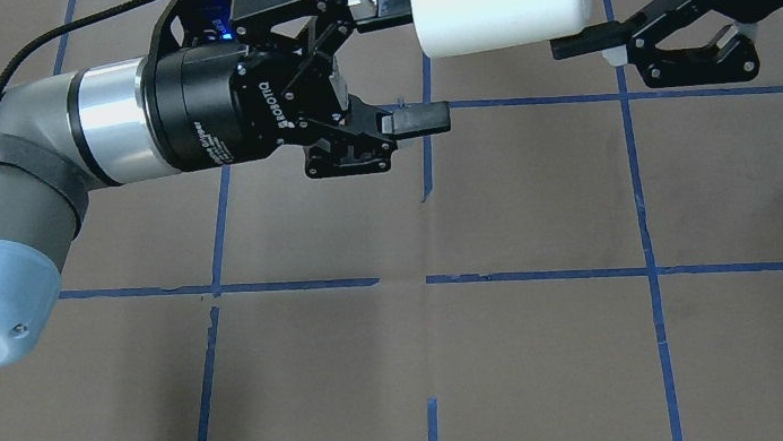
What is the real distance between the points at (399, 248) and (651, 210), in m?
0.29
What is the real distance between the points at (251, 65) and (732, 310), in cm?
60.6
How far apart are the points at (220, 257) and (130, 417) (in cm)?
20.4
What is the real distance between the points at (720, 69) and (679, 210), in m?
0.51
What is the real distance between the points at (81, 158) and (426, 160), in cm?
51.8
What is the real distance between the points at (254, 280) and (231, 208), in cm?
10.2
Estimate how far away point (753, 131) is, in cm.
94.3
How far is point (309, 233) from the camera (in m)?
0.92
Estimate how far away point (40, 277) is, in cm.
44.1
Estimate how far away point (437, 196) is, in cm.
92.9
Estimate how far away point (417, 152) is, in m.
0.95
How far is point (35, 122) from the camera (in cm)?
47.9
